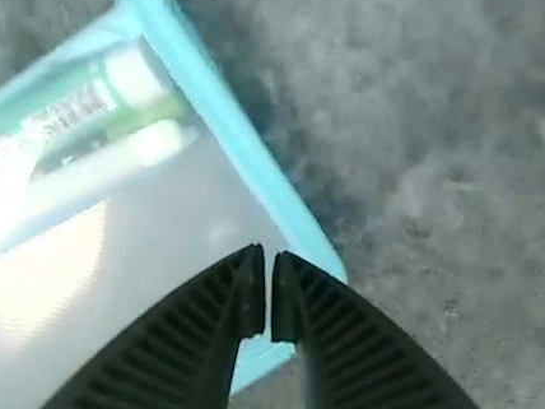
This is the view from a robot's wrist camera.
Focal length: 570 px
(1) How far into the scene is the surface at column 511, row 396, counting from the camera?
Solution: approximately 0.229 m
(2) Find the distance between the surface at column 405, row 150 and the camera.
Solution: approximately 0.196 m
(3) Is the green marker at column 70, row 103 or is the surface at column 171, row 320 the farther one from the camera?
Solution: the green marker at column 70, row 103
(4) From the viewpoint of this shot, is the surface at column 152, row 235 under 0.1 m away?
Solution: no
(5) in the picture how much farther away the surface at column 119, row 288 is than the surface at column 93, row 102
Solution: approximately 0.034 m
(6) Would you say the surface at column 121, row 186 lies more than 0.4 m from where the camera is?
Solution: no
(7) Tell me the distance between the green marker at column 70, row 103 and the surface at column 405, row 150.
Solution: approximately 0.110 m
